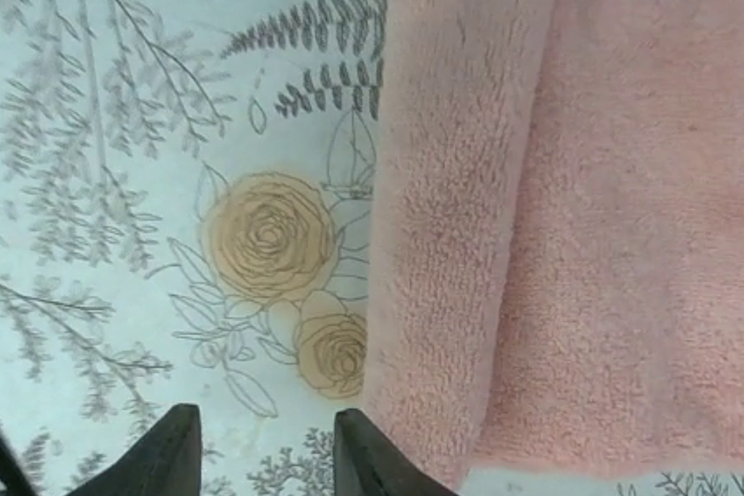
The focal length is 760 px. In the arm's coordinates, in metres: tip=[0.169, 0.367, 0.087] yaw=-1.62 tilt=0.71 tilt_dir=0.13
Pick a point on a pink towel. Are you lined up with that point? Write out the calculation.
Pink towel: pixel (687, 233)
Where the gripper would land, going straight down: (312, 335)
Gap right in the picture ~ 0.099 m
Gap up in the picture ~ 0.033 m
Picture right, in the arm's axes = (cos(yaw), sin(yaw)) = (cos(-1.62), sin(-1.62)) = (-0.049, -0.999)
Picture up, in the arm's axes = (-sin(yaw), cos(yaw)) = (0.999, -0.049)
Move = gap right * picture right + gap up * picture up = 0.099 * (-0.049, -0.999) + 0.033 * (0.999, -0.049) = (0.028, -0.101) m
Target = tip + move = (0.169, 0.367) + (0.028, -0.101) = (0.197, 0.266) m
Distance to move = sqrt(0.028**2 + (-0.101)**2) = 0.105 m
Lined up (within 0.02 m)? 0.105 >= 0.02, so no
